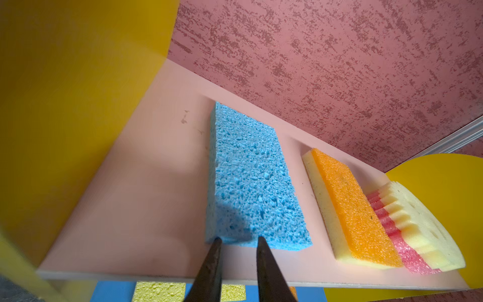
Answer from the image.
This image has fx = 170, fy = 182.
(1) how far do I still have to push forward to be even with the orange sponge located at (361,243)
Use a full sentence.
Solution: Only counting the approach direction, the orange sponge located at (361,243) is forward of the fingertip plane by 34 millimeters.
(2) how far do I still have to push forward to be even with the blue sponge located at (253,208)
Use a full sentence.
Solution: Only counting the approach direction, the blue sponge located at (253,208) is forward of the fingertip plane by 24 millimeters.
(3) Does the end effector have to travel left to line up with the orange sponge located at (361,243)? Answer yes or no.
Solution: No.
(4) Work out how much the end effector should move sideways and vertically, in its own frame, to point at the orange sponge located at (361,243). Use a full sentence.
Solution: Aligning the claw with the orange sponge located at (361,243) in the end effector's frame takes 106 millimeters to the right and 45 millimeters down.
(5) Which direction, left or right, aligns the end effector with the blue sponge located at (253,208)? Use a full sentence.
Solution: Relative to the gripper, the blue sponge located at (253,208) is on the right.
